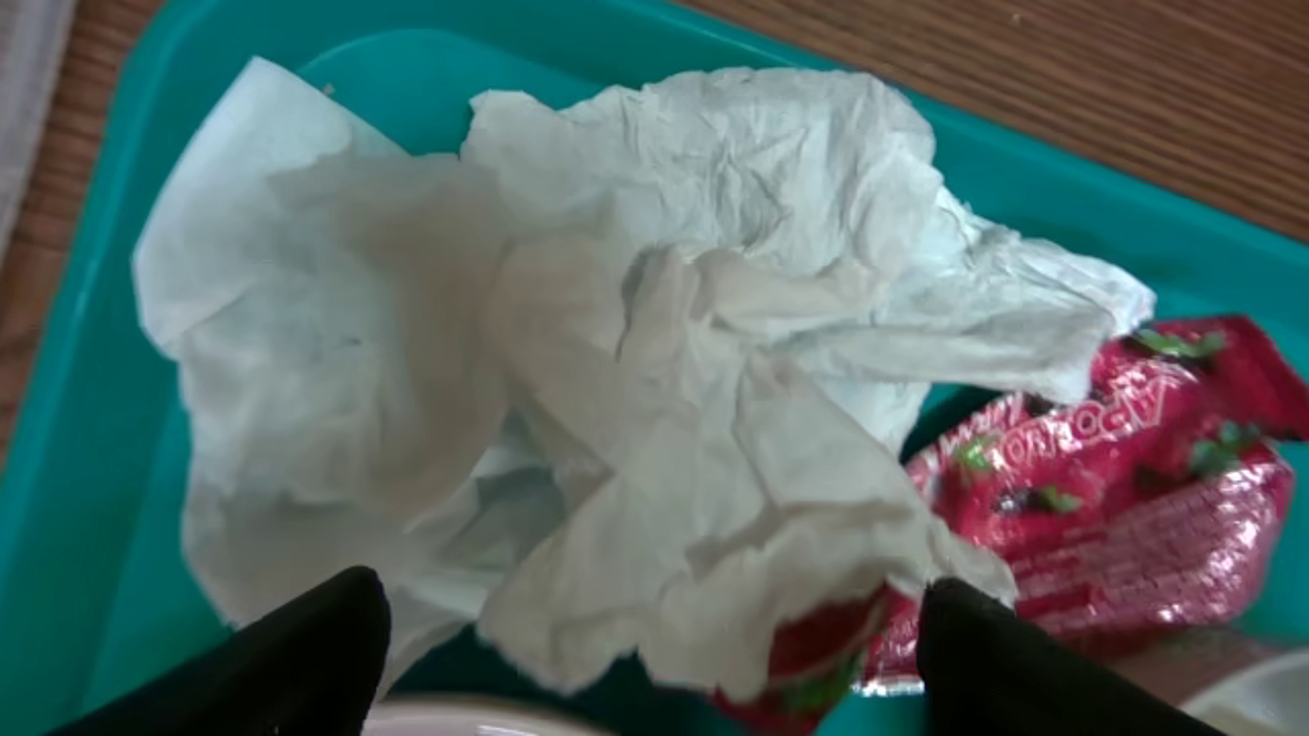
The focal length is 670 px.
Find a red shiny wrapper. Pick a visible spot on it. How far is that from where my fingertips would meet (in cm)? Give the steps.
Where the fingertips would meet: pixel (650, 605), depth: about 9.5 cm
Red shiny wrapper: pixel (1119, 489), depth: about 12.8 cm
Ahead = object depth - fingertip depth = 12.8 - 9.5 = 3.3 cm
Right of the fingertips: about 9.1 cm
Down from the fingertips: about -1.1 cm
Straight-line distance = sqrt(ahead^2 + right^2 + down^2) = sqrt(3.3^2 + 9.1^2 + (-1.1)^2) = 9.7 cm
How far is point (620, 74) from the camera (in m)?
0.137
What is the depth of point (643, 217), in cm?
11.8
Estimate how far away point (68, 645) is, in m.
0.126
